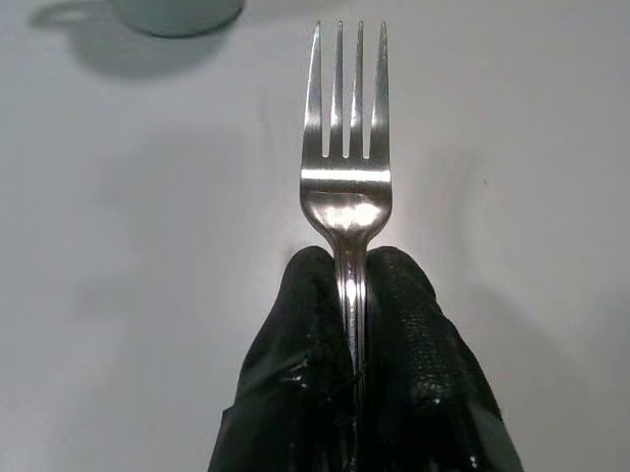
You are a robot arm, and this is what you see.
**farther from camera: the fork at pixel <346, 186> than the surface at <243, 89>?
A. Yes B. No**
B

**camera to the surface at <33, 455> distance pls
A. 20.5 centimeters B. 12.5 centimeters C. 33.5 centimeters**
B

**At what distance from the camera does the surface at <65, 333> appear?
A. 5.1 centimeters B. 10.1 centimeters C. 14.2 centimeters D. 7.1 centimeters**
C

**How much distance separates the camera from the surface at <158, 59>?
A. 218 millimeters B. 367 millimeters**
A

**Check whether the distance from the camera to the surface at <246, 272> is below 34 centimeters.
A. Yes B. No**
A

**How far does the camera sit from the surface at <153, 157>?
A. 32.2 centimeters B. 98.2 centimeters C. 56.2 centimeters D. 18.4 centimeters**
D

